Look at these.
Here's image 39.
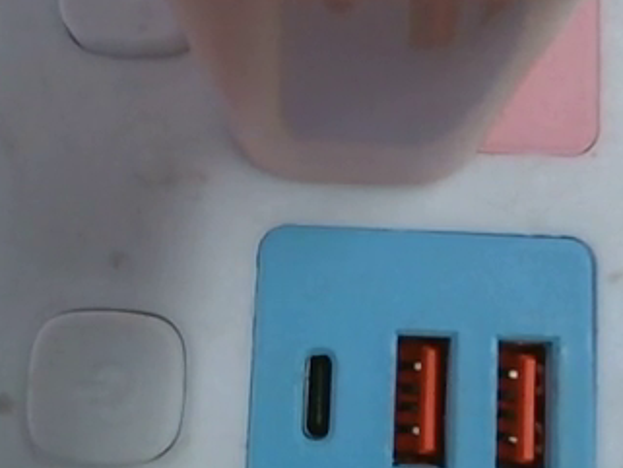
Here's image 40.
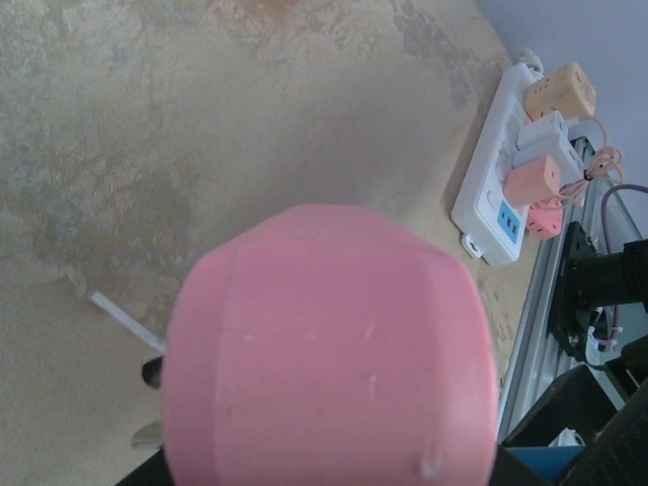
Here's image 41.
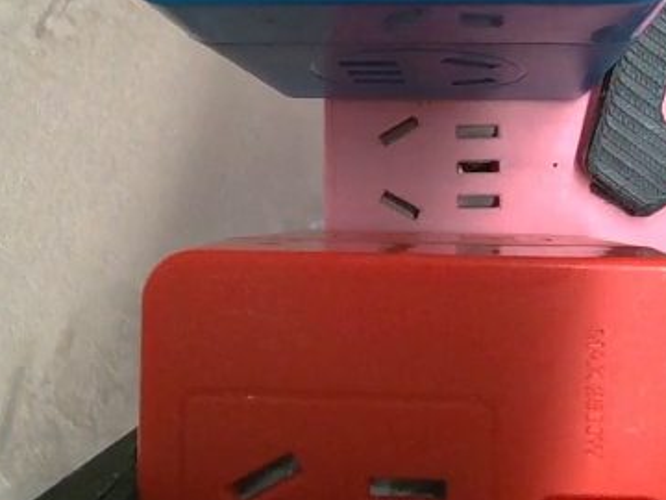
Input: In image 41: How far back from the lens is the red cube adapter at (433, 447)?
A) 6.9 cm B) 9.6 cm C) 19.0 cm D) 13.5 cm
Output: A)
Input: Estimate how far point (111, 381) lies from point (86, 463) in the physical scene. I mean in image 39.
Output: 0.9 cm
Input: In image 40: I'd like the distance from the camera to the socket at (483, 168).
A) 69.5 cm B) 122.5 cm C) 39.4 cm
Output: C)
